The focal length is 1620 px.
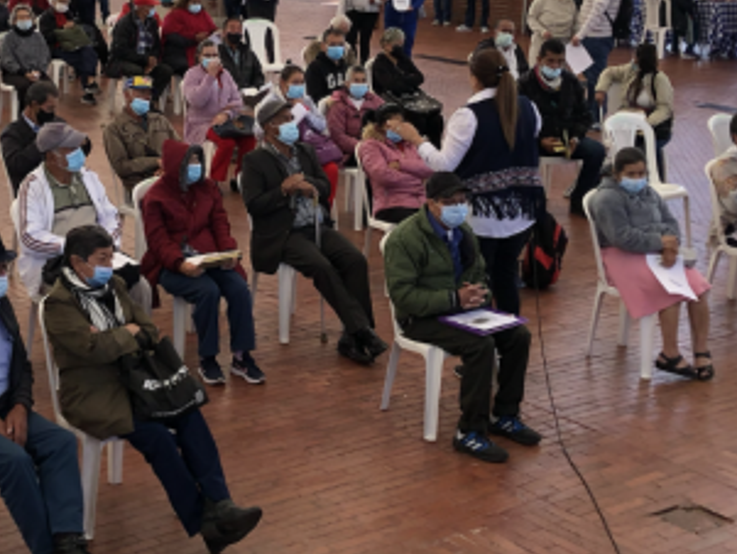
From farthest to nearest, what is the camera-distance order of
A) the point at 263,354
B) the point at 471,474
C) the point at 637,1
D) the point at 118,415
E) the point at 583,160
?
the point at 637,1, the point at 583,160, the point at 263,354, the point at 471,474, the point at 118,415

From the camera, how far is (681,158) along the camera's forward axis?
54.9ft

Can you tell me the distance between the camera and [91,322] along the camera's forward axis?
6.99m

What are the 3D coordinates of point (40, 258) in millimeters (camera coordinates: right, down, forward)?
(-1839, -102, 8962)

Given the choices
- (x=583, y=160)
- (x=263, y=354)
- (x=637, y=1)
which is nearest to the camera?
(x=263, y=354)

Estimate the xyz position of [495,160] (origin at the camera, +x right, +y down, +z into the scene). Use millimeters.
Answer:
(736, -675, 9430)

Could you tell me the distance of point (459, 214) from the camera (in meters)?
8.49

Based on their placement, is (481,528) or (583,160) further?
(583,160)

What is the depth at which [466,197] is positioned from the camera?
8.93 meters

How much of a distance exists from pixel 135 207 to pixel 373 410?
2.58 meters

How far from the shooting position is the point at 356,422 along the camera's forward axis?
8846 mm

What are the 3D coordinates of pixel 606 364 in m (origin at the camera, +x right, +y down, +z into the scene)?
(1.45, 0.53, 10.06)

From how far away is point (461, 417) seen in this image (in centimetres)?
852

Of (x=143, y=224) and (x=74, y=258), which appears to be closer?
(x=74, y=258)

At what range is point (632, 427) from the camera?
897 centimetres

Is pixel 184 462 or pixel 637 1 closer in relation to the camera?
pixel 184 462

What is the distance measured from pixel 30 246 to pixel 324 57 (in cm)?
554

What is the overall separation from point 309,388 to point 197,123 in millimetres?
4467

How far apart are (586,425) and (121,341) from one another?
10.2 feet

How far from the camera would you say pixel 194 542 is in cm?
725

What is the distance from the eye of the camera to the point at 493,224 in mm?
9525

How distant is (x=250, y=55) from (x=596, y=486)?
8189 mm

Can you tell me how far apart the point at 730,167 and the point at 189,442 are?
5.18 m
